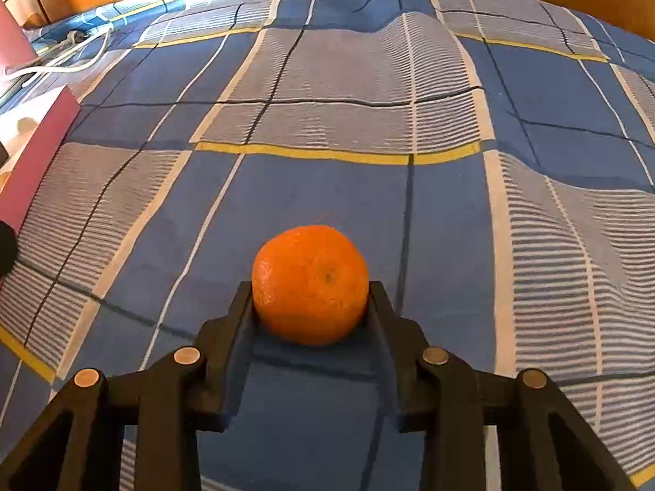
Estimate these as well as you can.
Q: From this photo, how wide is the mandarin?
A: 3.8 cm
